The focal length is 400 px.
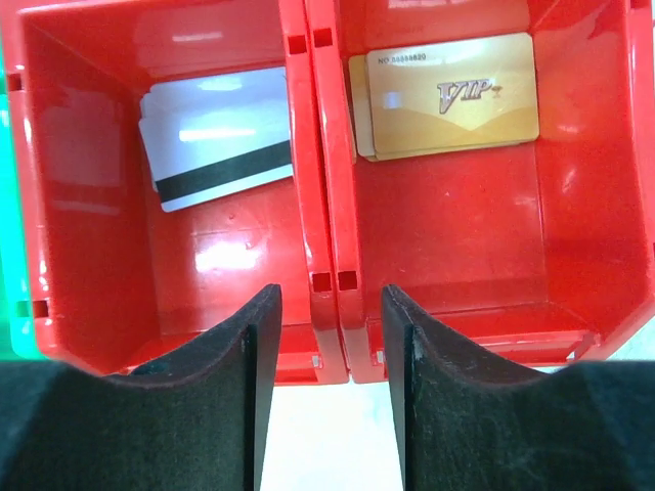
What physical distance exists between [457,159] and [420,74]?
1.92 inches

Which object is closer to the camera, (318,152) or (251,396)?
(251,396)

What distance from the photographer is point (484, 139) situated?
207 millimetres

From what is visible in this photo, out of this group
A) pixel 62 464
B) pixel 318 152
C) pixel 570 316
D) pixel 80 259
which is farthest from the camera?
pixel 570 316

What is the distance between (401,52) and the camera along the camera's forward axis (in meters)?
0.207

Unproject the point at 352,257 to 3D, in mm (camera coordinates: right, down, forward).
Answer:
(7, 2, 144)

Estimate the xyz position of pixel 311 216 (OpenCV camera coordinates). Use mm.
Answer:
(-8, -13, 147)

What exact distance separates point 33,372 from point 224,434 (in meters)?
0.048

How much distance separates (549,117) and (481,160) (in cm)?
3.7

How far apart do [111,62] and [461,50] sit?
0.172m

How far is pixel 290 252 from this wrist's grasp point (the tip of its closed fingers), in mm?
84

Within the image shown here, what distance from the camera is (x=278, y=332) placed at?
142mm

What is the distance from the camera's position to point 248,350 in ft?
0.309

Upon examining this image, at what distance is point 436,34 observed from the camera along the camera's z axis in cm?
20.2

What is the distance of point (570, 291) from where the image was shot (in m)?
0.196

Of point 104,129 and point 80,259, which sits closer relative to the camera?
point 80,259

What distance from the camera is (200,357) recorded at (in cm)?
8.2

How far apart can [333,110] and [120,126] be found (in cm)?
12.8

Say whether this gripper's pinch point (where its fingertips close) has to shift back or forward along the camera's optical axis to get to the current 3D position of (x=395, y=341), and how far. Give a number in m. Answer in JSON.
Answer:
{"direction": "back", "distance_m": 0.028}

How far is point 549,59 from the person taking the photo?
192mm

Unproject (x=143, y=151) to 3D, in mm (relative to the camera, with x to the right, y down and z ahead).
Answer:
(-107, -56, 224)

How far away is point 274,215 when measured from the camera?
22.8 cm

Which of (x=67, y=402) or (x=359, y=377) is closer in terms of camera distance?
(x=67, y=402)

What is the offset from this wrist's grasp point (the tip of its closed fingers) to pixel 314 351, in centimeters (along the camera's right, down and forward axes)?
(-0.8, 3.0, 3.5)

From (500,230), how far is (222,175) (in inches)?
6.11

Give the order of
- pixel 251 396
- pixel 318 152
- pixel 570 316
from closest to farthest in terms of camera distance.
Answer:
pixel 251 396 < pixel 318 152 < pixel 570 316

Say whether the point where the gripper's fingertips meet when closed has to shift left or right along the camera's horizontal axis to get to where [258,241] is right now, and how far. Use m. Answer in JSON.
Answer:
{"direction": "left", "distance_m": 0.042}
